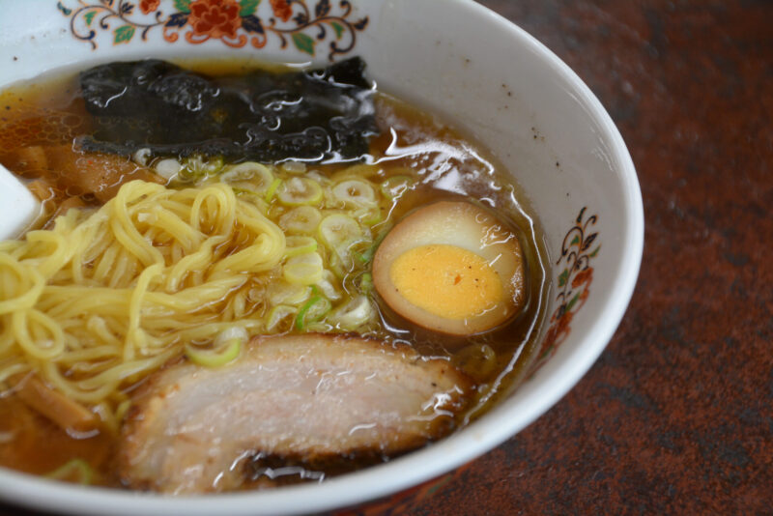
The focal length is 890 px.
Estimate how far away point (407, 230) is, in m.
0.283
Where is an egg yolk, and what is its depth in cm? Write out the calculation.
Position in the image: (446, 281)
Edges: (389, 268), (502, 294)
Apparent size = sqrt((502 - 389)^2 + (294 - 268)^2) = 116 px
Actual size: about 3.5 cm
Depth = focal length * actual size / apparent size = 890 * 3.5 / 116 = 26.9 cm
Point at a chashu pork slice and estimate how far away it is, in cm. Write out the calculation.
Position in the image: (286, 410)
Edges: (124, 439), (466, 378)
Apparent size = sqrt((466 - 124)^2 + (439 - 378)^2) = 347 px
Actual size: about 9.4 cm
Depth = focal length * actual size / apparent size = 890 * 9.4 / 347 = 24.1 cm
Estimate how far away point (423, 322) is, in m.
0.262
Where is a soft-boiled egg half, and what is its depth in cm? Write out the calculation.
Position in the image: (450, 269)
Edges: (375, 255), (524, 280)
Apparent size = sqrt((524 - 375)^2 + (280 - 255)^2) = 151 px
Actual size: about 4.6 cm
Depth = focal length * actual size / apparent size = 890 * 4.6 / 151 = 27.1 cm
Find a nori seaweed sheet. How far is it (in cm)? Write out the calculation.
Position in the image: (231, 112)
Edges: (86, 106), (373, 115)
Apparent size = sqrt((373 - 86)^2 + (115 - 106)^2) = 287 px
Actual size: about 10.4 cm
Depth = focal length * actual size / apparent size = 890 * 10.4 / 287 = 32.3 cm
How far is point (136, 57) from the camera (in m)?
0.333
